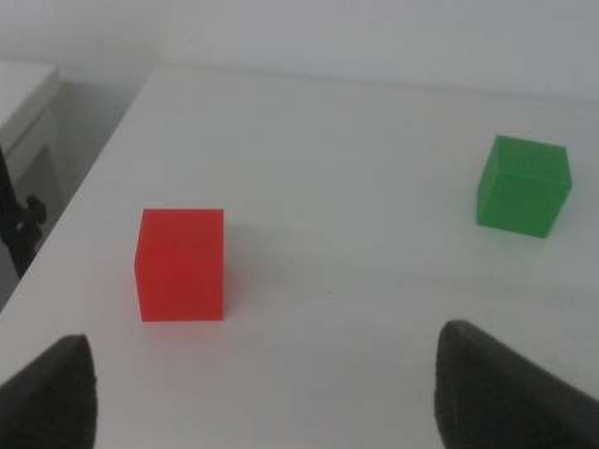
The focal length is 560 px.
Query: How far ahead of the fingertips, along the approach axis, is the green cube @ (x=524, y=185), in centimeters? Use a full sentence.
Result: The fingertips would draw level with the green cube @ (x=524, y=185) after a forward move of 28.4 cm.
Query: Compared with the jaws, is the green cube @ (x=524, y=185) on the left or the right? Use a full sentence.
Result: To reach the green cube @ (x=524, y=185), the hand has to go right.
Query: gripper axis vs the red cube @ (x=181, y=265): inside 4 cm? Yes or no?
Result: no
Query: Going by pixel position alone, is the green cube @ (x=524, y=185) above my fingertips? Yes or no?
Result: Yes.
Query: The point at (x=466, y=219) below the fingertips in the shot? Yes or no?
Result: No.
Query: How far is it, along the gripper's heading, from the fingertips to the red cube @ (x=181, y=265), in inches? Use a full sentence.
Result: The red cube @ (x=181, y=265) lies ahead of the gripper tips, along the gripper axis, by 7.4 in.
